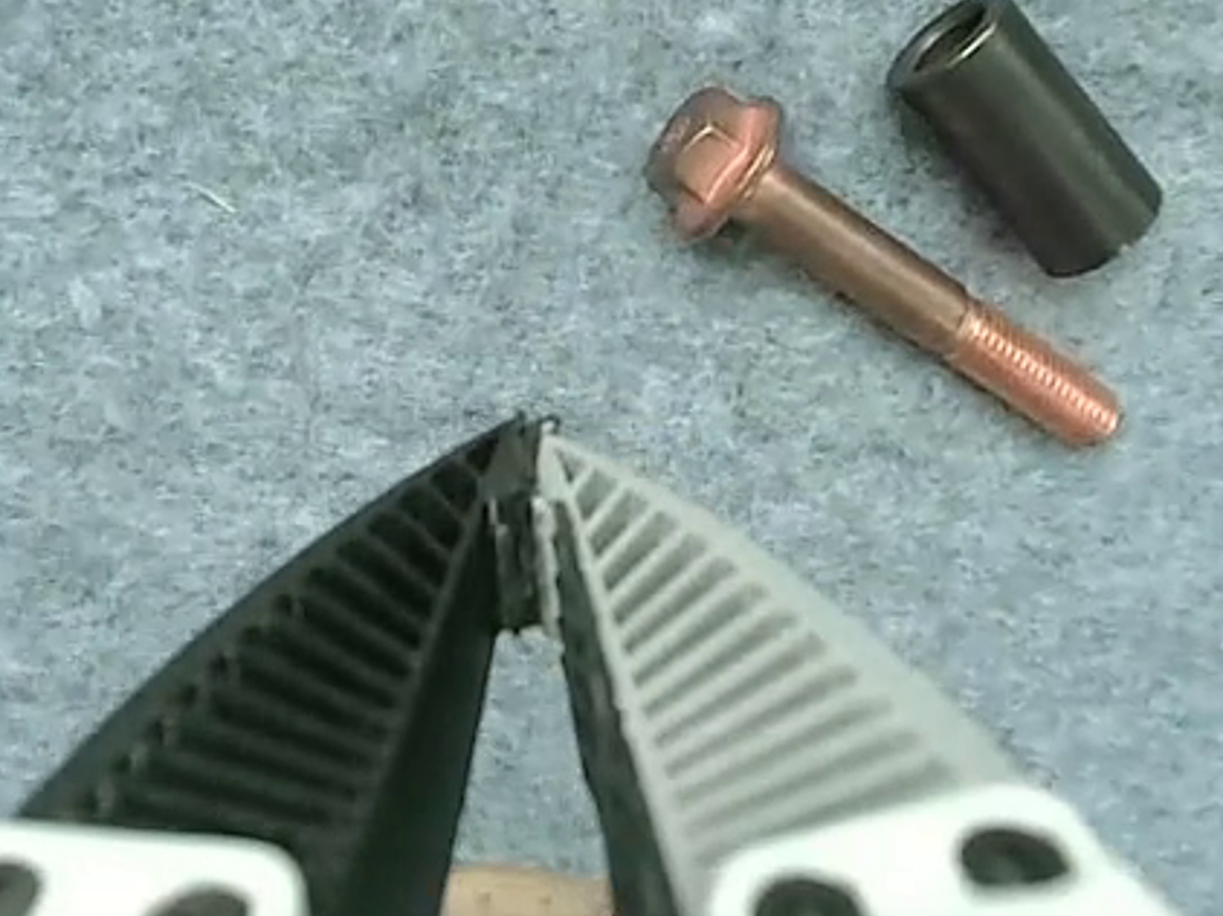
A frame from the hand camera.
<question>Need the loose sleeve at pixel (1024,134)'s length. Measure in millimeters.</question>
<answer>My estimate is 37 millimeters.</answer>
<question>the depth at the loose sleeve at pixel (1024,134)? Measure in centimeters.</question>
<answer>It's 15.8 centimeters away.</answer>
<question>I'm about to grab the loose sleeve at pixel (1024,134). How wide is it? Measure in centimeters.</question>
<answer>About 1.7 centimeters, judging by the image.</answer>
